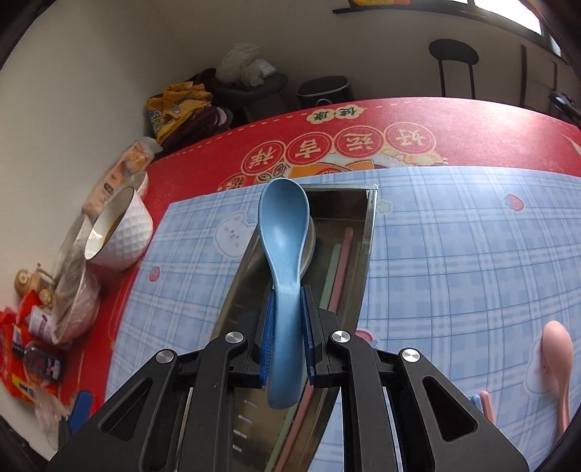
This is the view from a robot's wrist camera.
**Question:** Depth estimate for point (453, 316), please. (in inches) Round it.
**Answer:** 5in.

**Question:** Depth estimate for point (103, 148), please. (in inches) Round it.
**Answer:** 20in.

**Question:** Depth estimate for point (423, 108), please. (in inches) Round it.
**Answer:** 11in.

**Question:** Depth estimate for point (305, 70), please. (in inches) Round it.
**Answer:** 32in.

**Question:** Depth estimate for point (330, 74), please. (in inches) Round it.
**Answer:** 32in.

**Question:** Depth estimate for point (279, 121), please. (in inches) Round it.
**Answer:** 15in.

